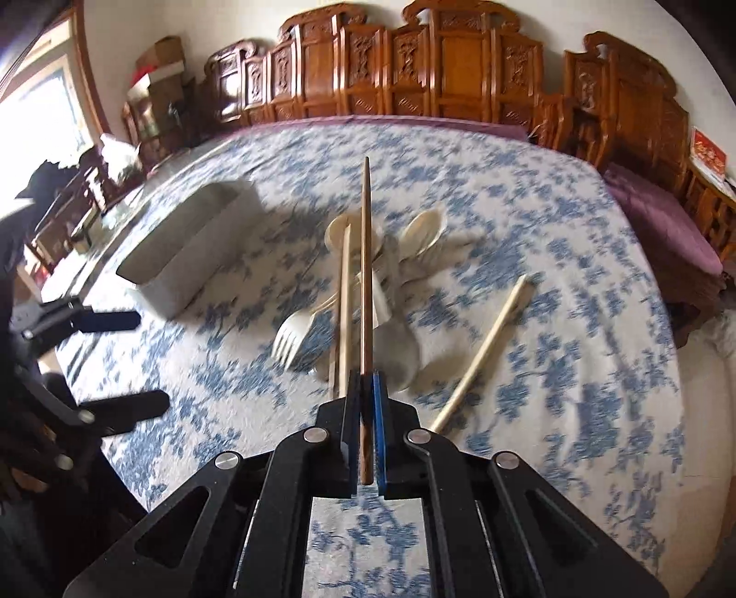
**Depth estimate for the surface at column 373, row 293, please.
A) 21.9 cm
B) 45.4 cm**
A

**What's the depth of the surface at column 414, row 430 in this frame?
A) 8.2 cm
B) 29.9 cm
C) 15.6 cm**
A

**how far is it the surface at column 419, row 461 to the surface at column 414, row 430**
1.1 cm

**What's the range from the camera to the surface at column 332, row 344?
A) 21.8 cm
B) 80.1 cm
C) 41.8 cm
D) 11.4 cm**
A

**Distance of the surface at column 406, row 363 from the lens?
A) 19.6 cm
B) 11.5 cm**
A

